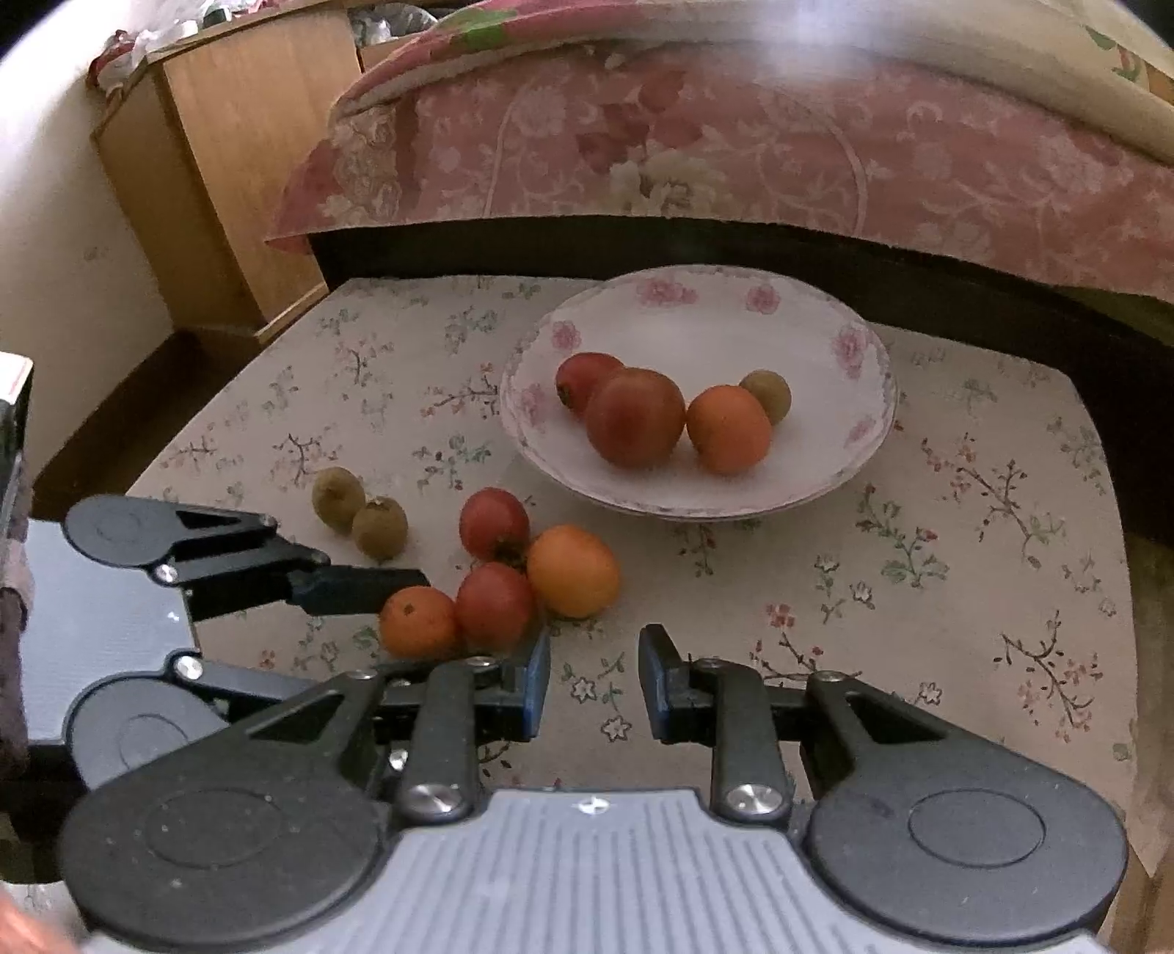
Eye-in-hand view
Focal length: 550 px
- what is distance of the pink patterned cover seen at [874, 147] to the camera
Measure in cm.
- 21.7 centimetres
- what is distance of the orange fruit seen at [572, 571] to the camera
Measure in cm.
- 18.8 centimetres
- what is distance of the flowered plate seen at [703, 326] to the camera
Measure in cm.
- 28.9 centimetres
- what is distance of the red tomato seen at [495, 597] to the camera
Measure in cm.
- 18.8 centimetres
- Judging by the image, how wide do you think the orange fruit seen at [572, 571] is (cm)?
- 3.5 centimetres
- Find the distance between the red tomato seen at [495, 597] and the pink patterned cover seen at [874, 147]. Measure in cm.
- 29.3 centimetres
